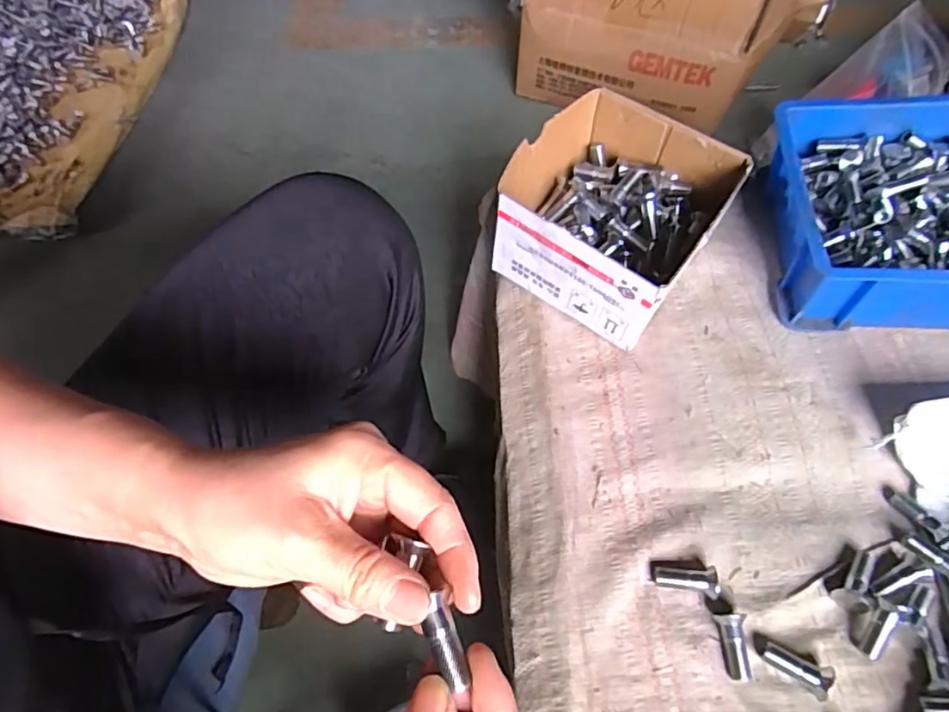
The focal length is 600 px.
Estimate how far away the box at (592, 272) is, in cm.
45.3
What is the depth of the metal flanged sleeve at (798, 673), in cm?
33.4
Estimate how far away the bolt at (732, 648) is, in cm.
33.7
